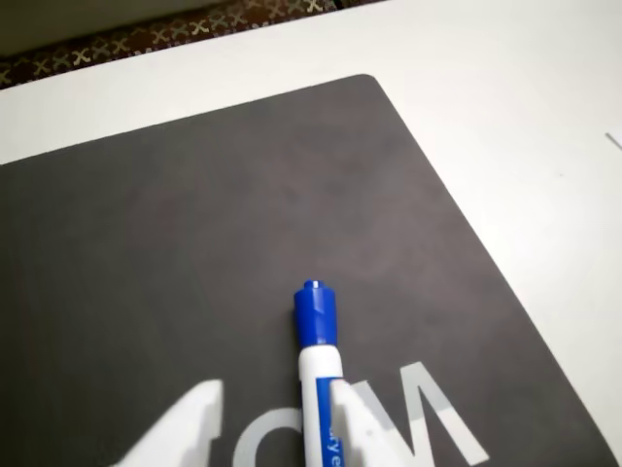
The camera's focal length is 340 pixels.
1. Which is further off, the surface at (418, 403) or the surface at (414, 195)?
surface at (414, 195)
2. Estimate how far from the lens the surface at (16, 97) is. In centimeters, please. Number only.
22.2
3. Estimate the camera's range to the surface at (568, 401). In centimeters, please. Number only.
13.4
